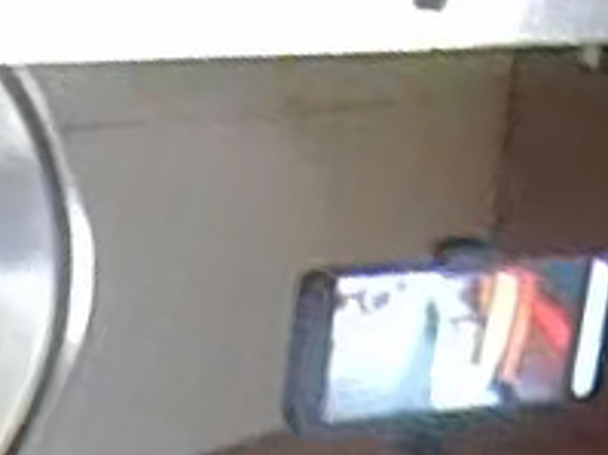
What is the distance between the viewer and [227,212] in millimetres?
1357

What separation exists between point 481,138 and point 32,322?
0.48m

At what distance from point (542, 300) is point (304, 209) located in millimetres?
567

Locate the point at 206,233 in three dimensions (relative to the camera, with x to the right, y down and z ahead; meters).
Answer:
(-0.075, 0.004, 1.359)

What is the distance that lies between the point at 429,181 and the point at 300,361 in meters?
0.63

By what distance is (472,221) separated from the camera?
4.676 ft

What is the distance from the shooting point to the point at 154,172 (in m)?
1.33

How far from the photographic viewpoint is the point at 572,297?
826mm

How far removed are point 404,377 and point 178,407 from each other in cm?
59.0

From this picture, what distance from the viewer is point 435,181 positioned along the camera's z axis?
4.629 feet

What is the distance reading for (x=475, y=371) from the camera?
2.687 feet

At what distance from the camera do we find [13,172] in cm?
105.1

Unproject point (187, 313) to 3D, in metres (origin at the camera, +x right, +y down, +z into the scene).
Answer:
(-0.089, 0.066, 1.372)

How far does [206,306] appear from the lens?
54.25 inches

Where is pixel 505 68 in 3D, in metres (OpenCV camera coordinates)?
(0.162, -0.127, 1.402)

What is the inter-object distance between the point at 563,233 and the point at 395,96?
18.1cm

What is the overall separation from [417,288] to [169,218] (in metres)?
0.57

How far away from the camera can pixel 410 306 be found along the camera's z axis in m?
0.80
